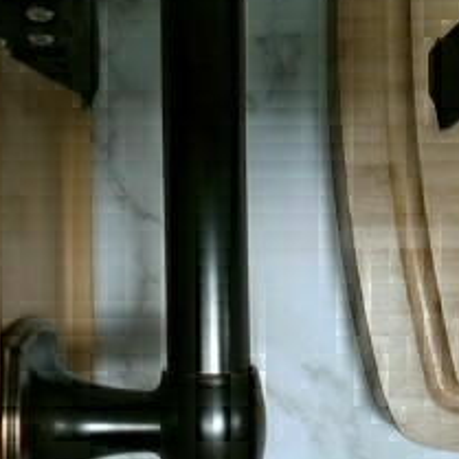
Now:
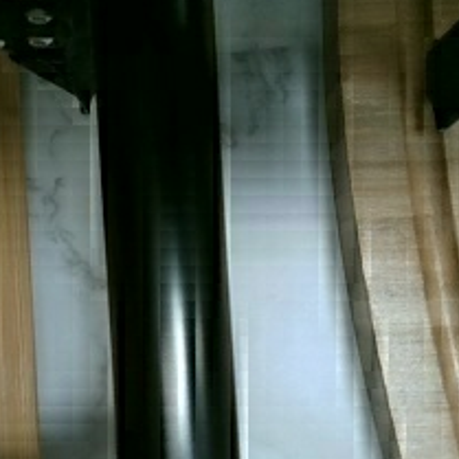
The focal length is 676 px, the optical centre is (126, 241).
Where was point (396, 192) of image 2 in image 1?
[376, 145]
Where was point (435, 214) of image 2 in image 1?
[407, 163]
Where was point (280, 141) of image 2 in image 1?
[289, 106]
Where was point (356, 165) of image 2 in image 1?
[347, 125]
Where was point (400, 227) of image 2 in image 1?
[378, 172]
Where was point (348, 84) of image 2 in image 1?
[343, 62]
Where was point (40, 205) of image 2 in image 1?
[98, 152]
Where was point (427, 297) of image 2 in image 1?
[397, 226]
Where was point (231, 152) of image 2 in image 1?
[250, 115]
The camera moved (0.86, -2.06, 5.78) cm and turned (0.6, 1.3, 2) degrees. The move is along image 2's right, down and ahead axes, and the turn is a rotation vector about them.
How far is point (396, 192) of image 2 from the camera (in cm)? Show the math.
Same point in image 1: (376, 145)
Lens distortion: small
With the camera's turn undone = (376, 145) rotated by (-0.6, -1.3, -2) degrees = (355, 145)
Disparity in y = 145 − 192 = -47 px
Pixels from centre = 145 − 241 = -96 px
Depth = (focal length × move down − pixels from centre × move ahead) ÷ disparity = (676 × (-2.06) − (-96) × 5.78) ÷ (-47) = (-1392.56 − (-554.88)) ÷ (-47) = -837.68 ÷ (-47) = 17.8 cm
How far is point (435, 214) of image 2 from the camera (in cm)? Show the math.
Same point in image 1: (407, 163)
Lens distortion: small
With the camera's turn undone = (407, 163) rotated by (-0.6, -1.3, -2) degrees = (386, 161)
Disparity in y = 161 − 214 = -53 px
Pixels from centre = 161 − 241 = -80 px
Depth = (focal length × move down − pixels from centre × move ahead) ÷ disparity = (676 × (-2.06) − (-80) × 5.78) ÷ (-53) = (-1392.56 − (-462.4)) ÷ (-53) = -930.16 ÷ (-53) = 17.6 cm
